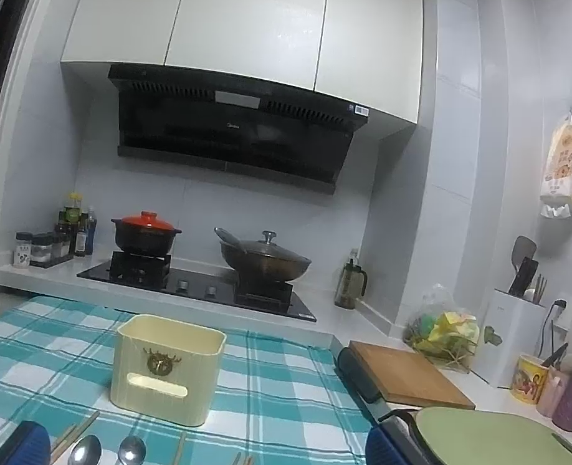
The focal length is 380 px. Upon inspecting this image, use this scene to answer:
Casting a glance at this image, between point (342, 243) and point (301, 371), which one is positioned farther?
point (342, 243)

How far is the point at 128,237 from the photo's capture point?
1206mm

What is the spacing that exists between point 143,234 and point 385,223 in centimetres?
88.6

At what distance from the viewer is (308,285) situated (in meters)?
1.64

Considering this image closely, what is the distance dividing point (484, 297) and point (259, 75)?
97.3 cm

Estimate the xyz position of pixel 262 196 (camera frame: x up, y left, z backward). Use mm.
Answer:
(152, 94, -1593)

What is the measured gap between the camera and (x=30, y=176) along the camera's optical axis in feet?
3.48

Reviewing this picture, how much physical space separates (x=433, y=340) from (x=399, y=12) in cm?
117.0

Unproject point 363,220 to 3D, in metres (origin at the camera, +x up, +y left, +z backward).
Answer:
(0.058, -0.340, -1.659)

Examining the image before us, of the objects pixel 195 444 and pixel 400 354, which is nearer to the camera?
pixel 195 444

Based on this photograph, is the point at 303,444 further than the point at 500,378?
No

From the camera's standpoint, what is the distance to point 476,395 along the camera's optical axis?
0.80m

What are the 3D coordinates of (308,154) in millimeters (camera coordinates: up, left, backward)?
(299, -94, -1461)

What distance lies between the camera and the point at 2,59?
2.670 ft

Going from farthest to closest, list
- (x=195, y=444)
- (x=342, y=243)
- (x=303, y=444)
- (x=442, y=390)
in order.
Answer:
(x=342, y=243)
(x=442, y=390)
(x=303, y=444)
(x=195, y=444)

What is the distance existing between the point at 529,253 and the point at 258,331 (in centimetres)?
88.2

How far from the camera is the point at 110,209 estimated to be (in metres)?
1.50

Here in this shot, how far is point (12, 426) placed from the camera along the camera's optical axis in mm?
363

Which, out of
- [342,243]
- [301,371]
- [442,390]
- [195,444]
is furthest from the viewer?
[342,243]

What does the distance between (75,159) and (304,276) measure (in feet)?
3.59

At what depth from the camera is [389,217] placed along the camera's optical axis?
56.16 inches

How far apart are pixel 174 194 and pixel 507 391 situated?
1.40 metres

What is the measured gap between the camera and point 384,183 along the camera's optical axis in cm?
153.2
